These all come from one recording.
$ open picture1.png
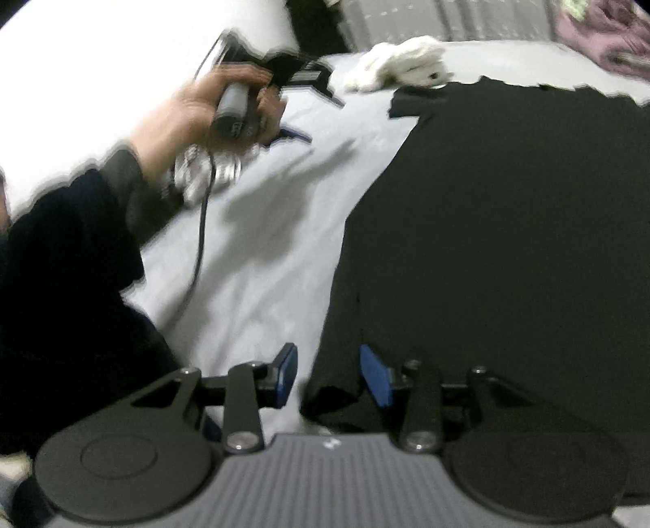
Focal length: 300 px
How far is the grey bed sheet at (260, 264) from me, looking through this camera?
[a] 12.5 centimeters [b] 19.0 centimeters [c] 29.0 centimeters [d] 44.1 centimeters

c

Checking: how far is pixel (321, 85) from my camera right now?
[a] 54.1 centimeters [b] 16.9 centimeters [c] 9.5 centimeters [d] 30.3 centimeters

d

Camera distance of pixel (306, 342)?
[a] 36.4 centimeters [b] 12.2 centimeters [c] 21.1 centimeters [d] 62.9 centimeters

c

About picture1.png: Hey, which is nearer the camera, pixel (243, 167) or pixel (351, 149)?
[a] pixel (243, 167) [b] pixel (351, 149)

b

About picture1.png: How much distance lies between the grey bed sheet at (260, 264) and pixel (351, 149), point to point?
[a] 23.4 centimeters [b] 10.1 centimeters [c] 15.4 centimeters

a

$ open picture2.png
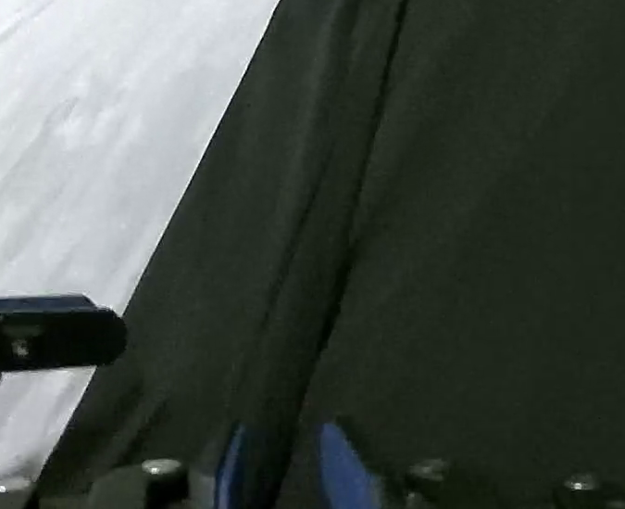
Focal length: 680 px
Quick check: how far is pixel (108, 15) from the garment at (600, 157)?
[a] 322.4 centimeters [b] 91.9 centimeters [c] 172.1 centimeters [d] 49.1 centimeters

d

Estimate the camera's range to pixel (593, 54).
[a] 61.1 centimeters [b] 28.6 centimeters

b

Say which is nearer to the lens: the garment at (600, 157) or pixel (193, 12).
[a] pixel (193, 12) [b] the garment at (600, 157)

b

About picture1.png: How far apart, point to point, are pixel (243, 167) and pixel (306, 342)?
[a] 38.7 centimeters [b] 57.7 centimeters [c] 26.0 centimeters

a

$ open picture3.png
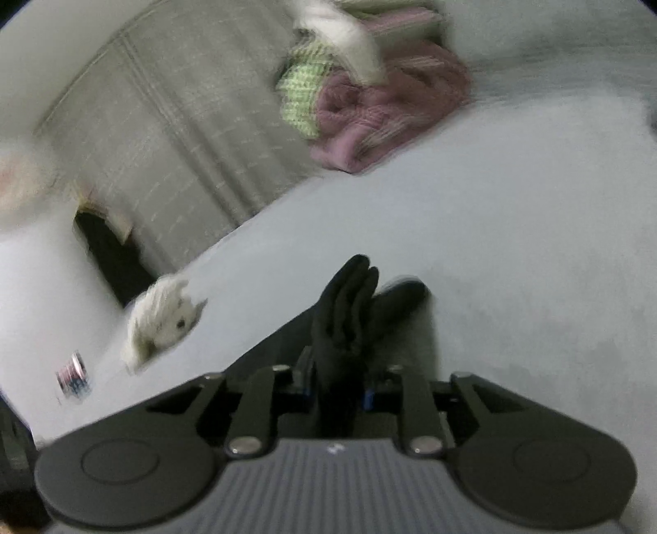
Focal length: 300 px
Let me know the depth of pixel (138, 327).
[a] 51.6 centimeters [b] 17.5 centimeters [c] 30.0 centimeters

a

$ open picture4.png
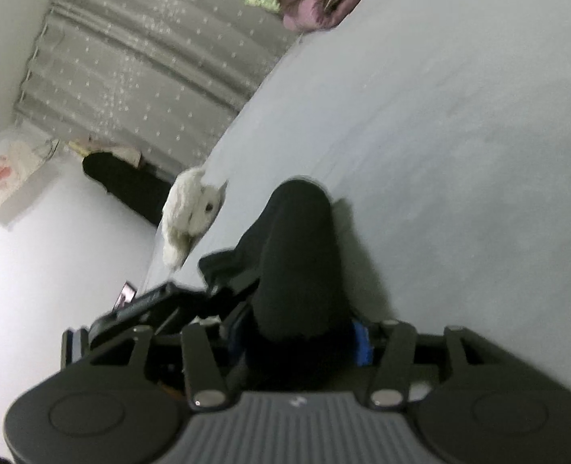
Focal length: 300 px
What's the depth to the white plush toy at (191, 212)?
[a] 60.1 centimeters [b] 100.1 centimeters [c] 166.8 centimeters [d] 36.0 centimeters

a

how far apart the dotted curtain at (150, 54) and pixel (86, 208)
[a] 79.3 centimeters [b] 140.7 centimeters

b

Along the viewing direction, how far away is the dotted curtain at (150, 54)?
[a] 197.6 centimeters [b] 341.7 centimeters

a

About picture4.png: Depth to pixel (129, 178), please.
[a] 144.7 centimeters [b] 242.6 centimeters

b

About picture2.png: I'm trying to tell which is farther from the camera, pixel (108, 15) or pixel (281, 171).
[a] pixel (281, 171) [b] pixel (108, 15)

b

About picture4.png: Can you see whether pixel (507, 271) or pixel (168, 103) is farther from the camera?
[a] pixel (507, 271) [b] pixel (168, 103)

b

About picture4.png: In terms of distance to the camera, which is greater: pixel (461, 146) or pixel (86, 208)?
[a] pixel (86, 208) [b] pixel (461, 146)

a

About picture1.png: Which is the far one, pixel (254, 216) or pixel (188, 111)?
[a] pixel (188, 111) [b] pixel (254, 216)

b

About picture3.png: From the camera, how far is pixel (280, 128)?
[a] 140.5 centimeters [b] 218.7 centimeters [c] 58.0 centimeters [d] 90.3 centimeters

b

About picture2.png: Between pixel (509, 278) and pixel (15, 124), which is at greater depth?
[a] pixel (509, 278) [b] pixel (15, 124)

b

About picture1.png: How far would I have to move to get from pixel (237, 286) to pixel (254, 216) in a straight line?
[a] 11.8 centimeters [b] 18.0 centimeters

a

